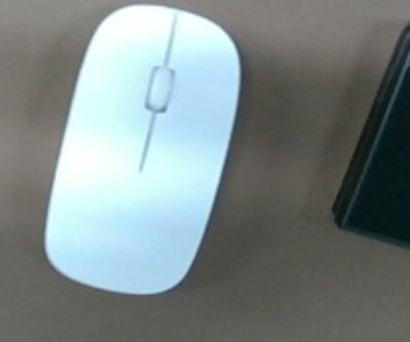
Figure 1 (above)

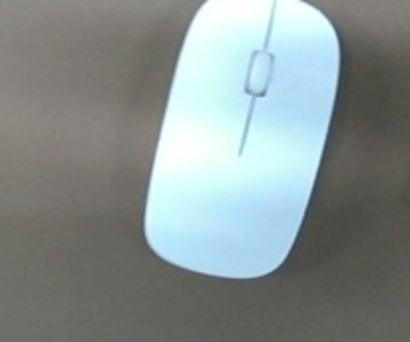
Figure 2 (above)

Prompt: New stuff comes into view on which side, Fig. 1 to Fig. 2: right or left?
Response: left

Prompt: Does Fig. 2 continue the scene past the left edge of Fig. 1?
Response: yes

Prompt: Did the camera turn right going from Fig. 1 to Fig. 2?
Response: no

